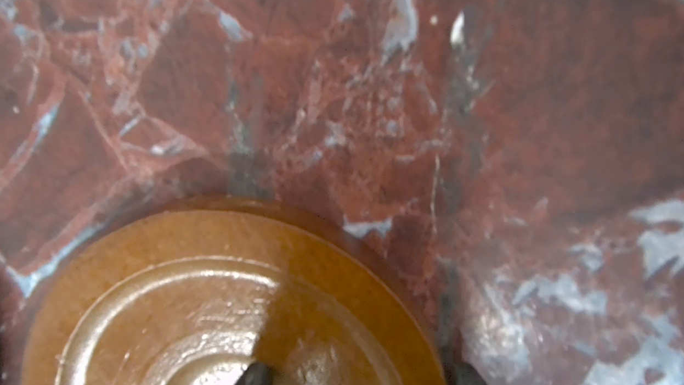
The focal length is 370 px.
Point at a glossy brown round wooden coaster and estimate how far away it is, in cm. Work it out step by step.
Location: (213, 286)
Edge pixels: (27, 347), (432, 347)
Size in the image = 432 − 27 = 405 px
Physical size ≈ 9.8 cm
Distance from the camera = focal length × physical size ÷ size in the image = 370 × 9.8 ÷ 405 = 9.0 cm
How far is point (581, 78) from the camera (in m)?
0.082
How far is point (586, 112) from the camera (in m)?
0.083
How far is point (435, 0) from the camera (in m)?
0.080
